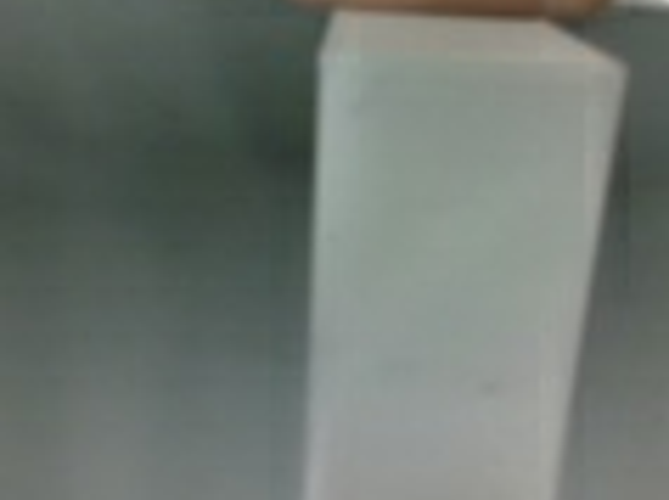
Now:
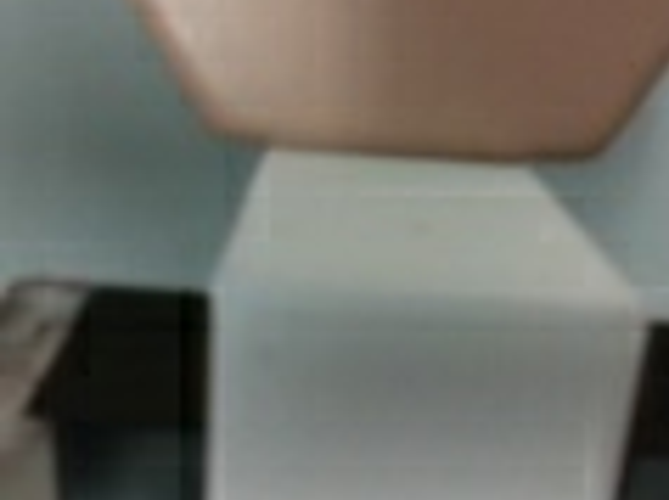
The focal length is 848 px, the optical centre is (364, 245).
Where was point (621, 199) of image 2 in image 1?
out of view
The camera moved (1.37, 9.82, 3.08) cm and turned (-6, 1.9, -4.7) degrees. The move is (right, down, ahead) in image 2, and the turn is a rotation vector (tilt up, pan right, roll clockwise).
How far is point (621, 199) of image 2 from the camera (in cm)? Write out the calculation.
In image 1: out of view, so can't triangulate
Depth ≈ 15.5 cm
